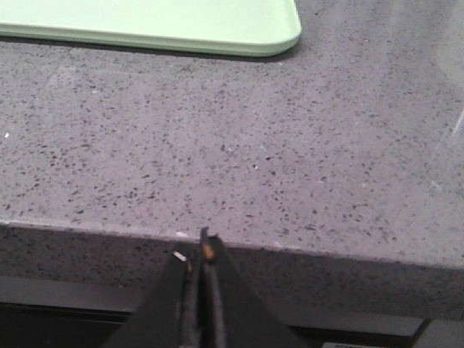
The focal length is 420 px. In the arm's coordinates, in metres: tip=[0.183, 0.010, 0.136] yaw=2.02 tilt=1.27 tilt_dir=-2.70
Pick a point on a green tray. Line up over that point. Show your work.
Green tray: pixel (223, 9)
Going straight down, the gripper lands at: (200, 338)
Gap right in the image ≈ 0.026 m
Gap up in the image ≈ 0.294 m
Image right, in the arm's axes = (cos(yaw), sin(yaw)) = (cos(2.02), sin(2.02)) = (-0.434, 0.901)
Image up, in the arm's axes = (-sin(yaw), cos(yaw)) = (-0.901, -0.434)
Move = gap right · image right + gap up · image up = 0.026 · (-0.434, 0.901) + 0.294 · (-0.901, -0.434) = (-0.276, -0.104) m
Target = tip + move = (0.183, 0.010) + (-0.276, -0.104) = (-0.093, -0.094) m
Length of the move = √((-0.276)² + (-0.104)²) = 0.295 m
Already lined up (within 0.02 m)? 0.295 ≥ 0.02, so no
